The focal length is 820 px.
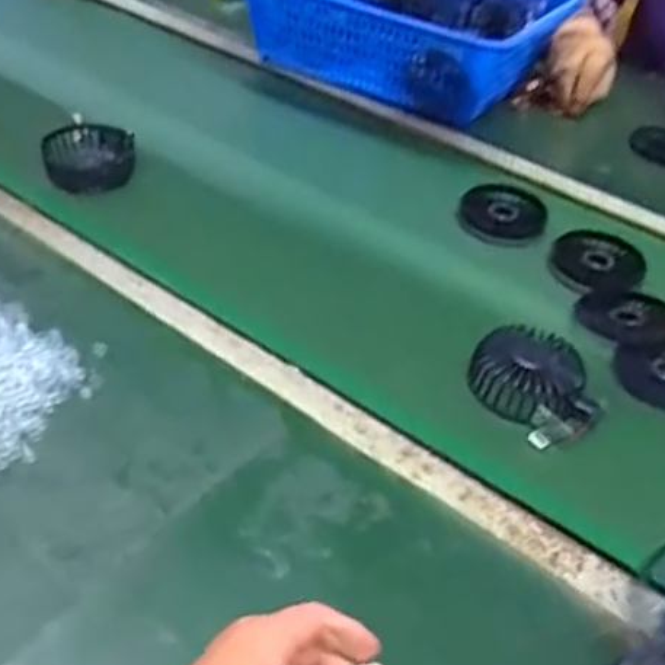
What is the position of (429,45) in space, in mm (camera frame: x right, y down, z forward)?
(105, -309, 903)

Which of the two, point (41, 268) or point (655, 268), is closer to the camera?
point (41, 268)

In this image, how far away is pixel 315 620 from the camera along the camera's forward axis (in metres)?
0.406

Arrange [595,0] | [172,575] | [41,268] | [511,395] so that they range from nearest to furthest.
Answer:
[172,575] < [511,395] < [41,268] < [595,0]

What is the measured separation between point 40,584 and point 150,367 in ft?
0.616

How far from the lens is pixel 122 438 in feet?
1.824

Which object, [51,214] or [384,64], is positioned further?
[384,64]

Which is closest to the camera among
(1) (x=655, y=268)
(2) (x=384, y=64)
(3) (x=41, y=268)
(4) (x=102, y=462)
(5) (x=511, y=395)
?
(4) (x=102, y=462)

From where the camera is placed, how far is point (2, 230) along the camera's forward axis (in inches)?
28.24

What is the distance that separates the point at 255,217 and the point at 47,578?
44.7cm

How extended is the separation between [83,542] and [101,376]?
0.469 feet

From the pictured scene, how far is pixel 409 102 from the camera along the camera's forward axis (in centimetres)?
97.6

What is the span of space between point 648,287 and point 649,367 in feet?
0.364

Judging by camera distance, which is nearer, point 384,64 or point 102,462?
point 102,462

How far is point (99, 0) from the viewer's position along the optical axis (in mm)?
1208

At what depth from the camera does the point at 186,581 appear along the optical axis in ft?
1.559

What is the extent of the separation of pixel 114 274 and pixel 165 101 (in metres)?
0.534

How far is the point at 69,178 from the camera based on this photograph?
2.554 ft

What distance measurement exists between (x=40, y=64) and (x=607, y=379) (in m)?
0.967

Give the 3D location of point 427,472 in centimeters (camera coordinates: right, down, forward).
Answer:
(6.5, 9.7, 56.3)

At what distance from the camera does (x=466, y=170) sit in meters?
0.869

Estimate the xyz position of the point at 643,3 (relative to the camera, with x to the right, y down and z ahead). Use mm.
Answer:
(433, -457, 1174)

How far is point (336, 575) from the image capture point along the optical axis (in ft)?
1.605
